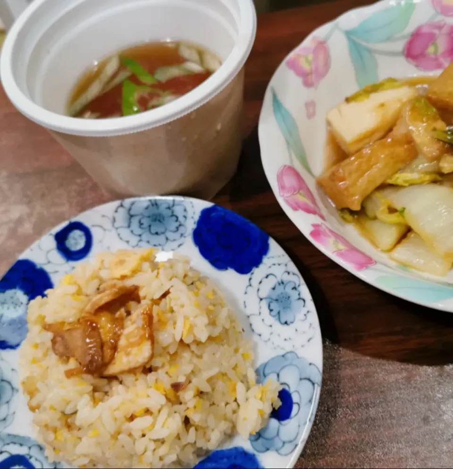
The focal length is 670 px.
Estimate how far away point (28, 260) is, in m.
0.35
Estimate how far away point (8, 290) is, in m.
0.35
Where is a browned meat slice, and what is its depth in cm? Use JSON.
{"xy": [133, 343], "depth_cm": 31.1}
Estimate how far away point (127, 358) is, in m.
0.31
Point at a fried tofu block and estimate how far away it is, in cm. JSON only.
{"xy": [366, 171], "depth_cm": 35.0}
